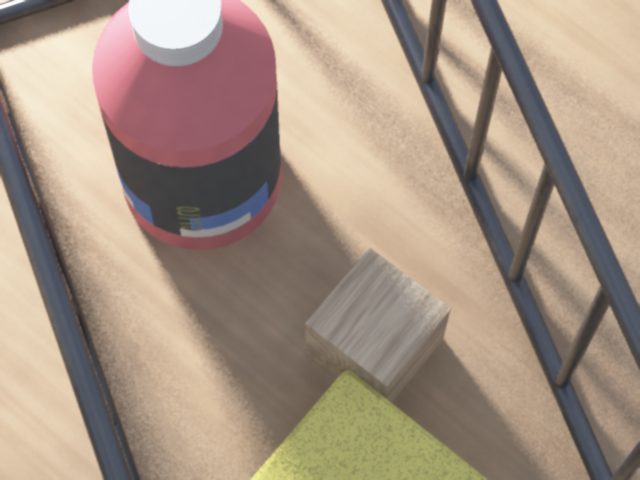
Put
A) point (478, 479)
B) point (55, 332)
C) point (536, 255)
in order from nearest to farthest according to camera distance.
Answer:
1. point (55, 332)
2. point (478, 479)
3. point (536, 255)

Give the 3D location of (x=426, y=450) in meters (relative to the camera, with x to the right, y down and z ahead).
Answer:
(0.039, 0.077, 0.626)

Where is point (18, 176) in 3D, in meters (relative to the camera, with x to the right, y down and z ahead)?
(-0.097, -0.020, 0.553)

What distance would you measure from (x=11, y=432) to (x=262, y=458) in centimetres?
9.7

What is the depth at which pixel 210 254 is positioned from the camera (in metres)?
0.685

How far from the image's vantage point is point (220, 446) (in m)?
0.658

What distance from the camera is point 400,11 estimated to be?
0.711 metres

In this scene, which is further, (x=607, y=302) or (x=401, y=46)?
(x=401, y=46)

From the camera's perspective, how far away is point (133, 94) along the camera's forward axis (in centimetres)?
58.5

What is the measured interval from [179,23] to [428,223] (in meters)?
0.170

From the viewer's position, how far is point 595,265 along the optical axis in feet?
1.788

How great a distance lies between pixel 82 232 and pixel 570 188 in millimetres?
222

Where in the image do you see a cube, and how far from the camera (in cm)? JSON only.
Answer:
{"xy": [377, 326], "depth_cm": 63.4}

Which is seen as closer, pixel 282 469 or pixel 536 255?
pixel 282 469

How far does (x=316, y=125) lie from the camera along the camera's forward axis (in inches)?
27.73

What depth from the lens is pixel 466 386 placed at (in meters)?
0.666

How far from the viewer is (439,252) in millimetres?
685

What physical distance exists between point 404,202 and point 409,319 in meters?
0.073
